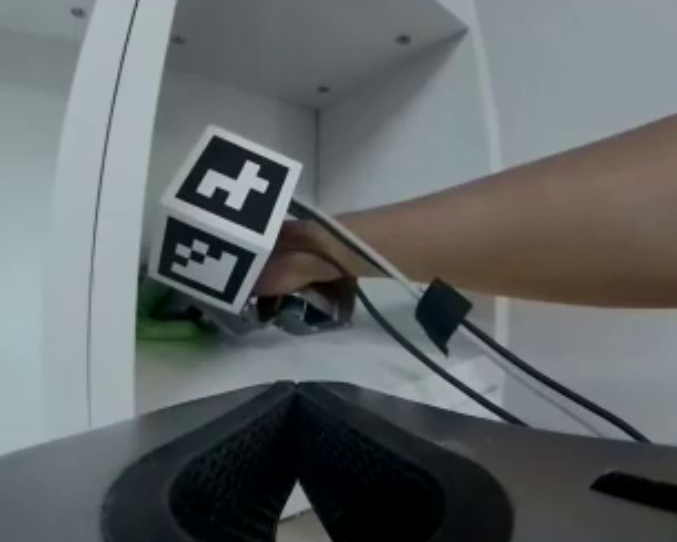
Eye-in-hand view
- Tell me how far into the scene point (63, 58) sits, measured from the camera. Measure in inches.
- The estimated depth of point (63, 58) from the camera is 8.9 in.
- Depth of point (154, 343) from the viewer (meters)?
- Looking through the camera, point (154, 343) is about 0.253 m away.
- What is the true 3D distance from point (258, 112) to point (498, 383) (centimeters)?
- The actual distance between point (258, 112) and point (498, 383) is close to 39.1 cm.
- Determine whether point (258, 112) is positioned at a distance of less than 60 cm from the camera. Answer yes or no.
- Yes
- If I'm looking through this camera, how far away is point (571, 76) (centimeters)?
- In this image, the depth of point (571, 76) is roughly 48.7 cm.
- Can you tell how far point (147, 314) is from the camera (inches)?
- Point (147, 314) sits 10.4 in from the camera.
